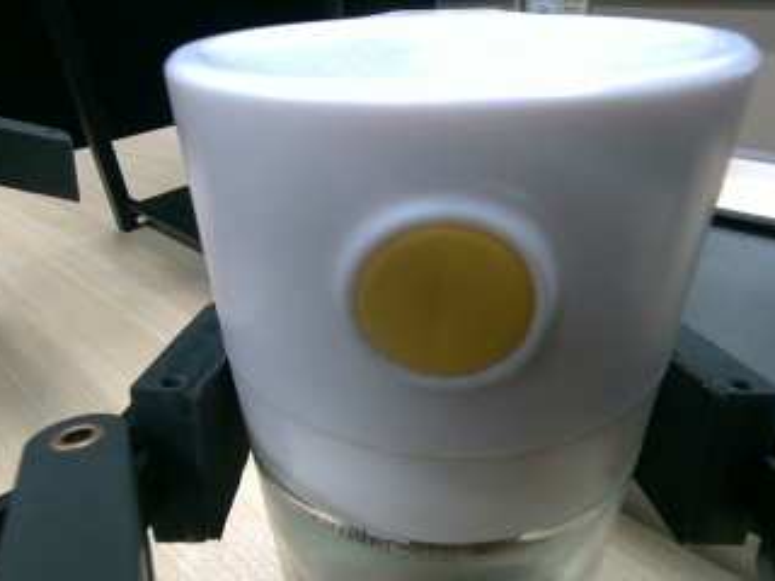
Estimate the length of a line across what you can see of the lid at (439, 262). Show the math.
Physical size ~ 5.2 cm
Endpoints: (211, 262), (691, 262)
Size in pixels = 691 - 211 = 480 px
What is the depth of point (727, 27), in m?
1.27
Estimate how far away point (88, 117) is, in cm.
31.6
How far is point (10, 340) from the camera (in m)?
0.27
